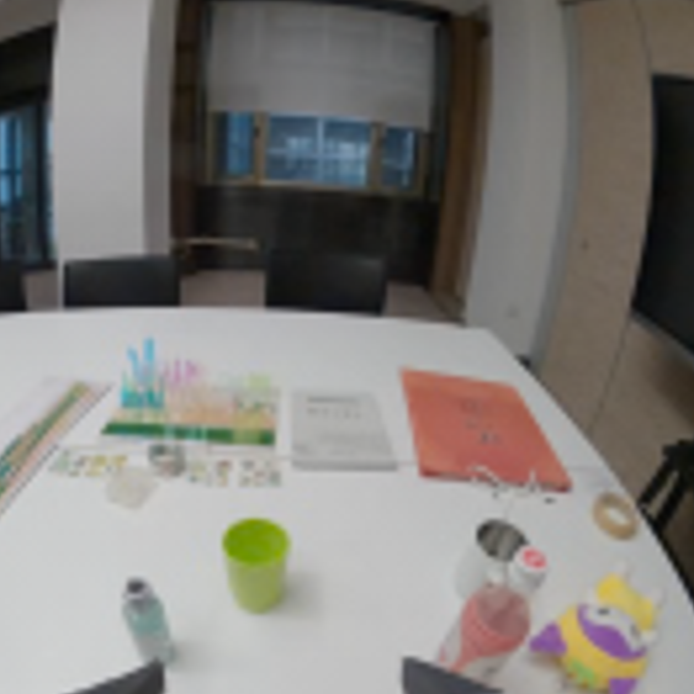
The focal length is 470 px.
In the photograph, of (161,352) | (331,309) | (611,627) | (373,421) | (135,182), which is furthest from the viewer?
(135,182)

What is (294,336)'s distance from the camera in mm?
1220

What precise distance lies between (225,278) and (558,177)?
124.52 inches

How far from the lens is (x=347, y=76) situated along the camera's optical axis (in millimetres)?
4287

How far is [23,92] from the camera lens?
379.4cm

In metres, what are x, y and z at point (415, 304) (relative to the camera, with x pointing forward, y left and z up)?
(4.514, -0.679, 0.431)

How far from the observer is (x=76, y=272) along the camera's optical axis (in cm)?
157.2

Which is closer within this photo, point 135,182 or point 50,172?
point 135,182

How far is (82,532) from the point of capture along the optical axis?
506 millimetres

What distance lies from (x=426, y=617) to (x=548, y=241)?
2915 millimetres

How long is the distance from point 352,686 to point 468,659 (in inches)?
5.56

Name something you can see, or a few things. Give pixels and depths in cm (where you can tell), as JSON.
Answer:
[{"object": "illustrated book", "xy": [198, 410], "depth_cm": 79.7}, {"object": "green cup", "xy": [256, 564]}, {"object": "glass", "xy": [500, 558]}]

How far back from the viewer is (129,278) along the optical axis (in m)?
1.607

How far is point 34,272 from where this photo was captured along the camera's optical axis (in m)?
4.642

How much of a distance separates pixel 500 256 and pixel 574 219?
0.641m

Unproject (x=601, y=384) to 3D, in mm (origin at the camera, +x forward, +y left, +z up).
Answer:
(2343, -1454, -128)

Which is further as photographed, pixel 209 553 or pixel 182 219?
pixel 182 219

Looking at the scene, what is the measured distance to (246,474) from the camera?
0.673 meters
